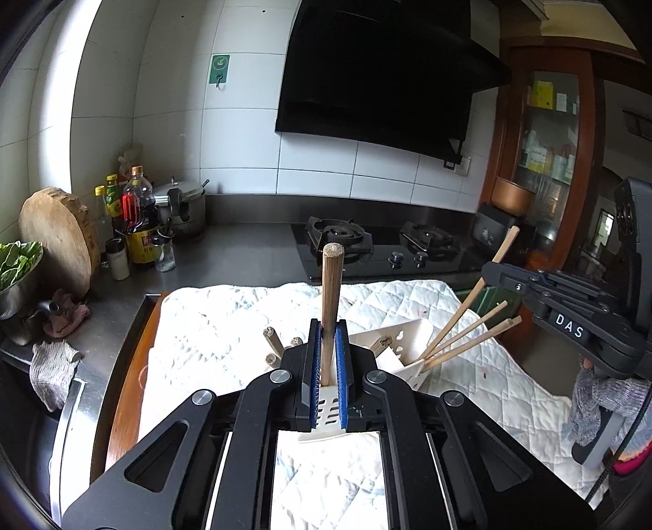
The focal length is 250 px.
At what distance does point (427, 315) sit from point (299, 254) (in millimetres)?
439

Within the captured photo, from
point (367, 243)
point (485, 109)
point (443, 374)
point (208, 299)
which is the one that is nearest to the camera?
point (443, 374)

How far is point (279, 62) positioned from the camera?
735 mm

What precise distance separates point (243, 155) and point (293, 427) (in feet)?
3.315

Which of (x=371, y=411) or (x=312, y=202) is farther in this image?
(x=312, y=202)

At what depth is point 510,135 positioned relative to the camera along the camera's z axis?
1.004 meters

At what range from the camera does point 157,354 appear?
1.095ft

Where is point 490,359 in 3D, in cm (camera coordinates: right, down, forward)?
(34.2, 20.3, 42.6)

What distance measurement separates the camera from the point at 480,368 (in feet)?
1.328

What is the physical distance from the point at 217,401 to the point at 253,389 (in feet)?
0.044

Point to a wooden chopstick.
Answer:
(330, 302)

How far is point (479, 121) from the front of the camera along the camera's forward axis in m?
1.045

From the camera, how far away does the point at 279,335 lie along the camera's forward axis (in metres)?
0.447

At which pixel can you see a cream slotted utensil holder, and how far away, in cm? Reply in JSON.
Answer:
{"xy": [401, 347], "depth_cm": 32.0}

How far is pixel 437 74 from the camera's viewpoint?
78.8cm

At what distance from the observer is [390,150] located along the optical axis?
1.033 meters

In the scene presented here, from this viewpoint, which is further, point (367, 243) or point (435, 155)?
point (435, 155)

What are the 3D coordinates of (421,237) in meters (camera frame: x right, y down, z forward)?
(0.377, -0.106, 0.976)

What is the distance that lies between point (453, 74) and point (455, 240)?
0.768 meters
